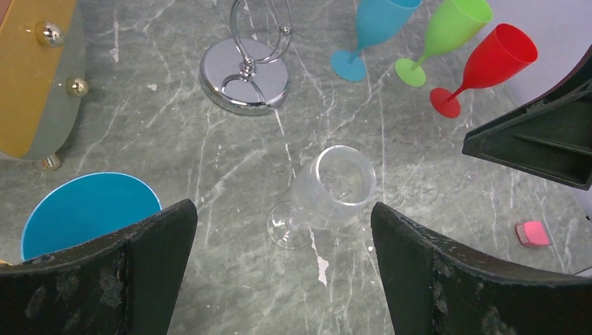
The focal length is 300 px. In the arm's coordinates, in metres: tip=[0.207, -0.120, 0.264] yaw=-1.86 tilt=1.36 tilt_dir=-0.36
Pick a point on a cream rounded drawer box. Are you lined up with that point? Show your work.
Cream rounded drawer box: at (44, 86)
Spot straight below the gripper: (225, 272)
Gap right in the picture ≈ -0.204 m
Gap up in the picture ≈ 0.148 m
Picture right, in the arm's axes = (cos(yaw), sin(yaw)) = (cos(-1.86), sin(-1.86)) = (-0.285, -0.958)
Picture up, in the arm's axes = (-sin(yaw), cos(yaw)) = (0.958, -0.285)
Move = gap right · picture right + gap up · picture up = -0.204 · (-0.285, -0.958) + 0.148 · (0.958, -0.285) = (0.200, 0.153) m
Target = tip + move = (0.207, -0.120) + (0.200, 0.153) = (0.407, 0.033) m
Distance to move = √(0.200² + 0.153²) = 0.252 m
Lined up (within 0.02 m)? 0.252 ≥ 0.02, so no
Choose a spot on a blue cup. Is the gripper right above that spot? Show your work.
Blue cup: at (105, 200)
Spot straight below the gripper: (225, 272)
Gap right in the picture ≈ -0.113 m
Gap up in the picture ≈ 0.031 m
Picture right, in the arm's axes = (cos(yaw), sin(yaw)) = (cos(-1.86), sin(-1.86)) = (-0.285, -0.958)
Picture up, in the arm's axes = (-sin(yaw), cos(yaw)) = (0.958, -0.285)
Move = gap right · picture right + gap up · picture up = -0.113 · (-0.285, -0.958) + 0.031 · (0.958, -0.285) = (0.062, 0.099) m
Target = tip + move = (0.207, -0.120) + (0.062, 0.099) = (0.269, -0.021) m
Distance to move = √(0.062² + 0.099²) = 0.117 m
Lined up (within 0.02 m)? 0.117 ≥ 0.02, so no
